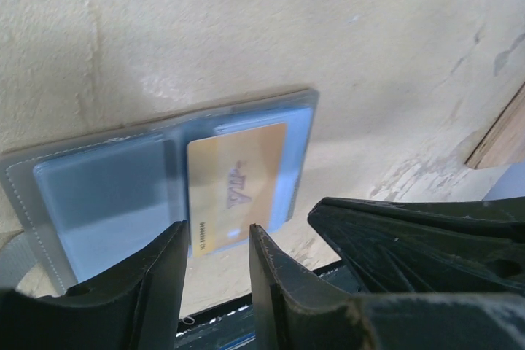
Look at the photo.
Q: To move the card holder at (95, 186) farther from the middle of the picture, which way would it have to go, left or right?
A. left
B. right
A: A
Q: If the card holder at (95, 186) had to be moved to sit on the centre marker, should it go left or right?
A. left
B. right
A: B
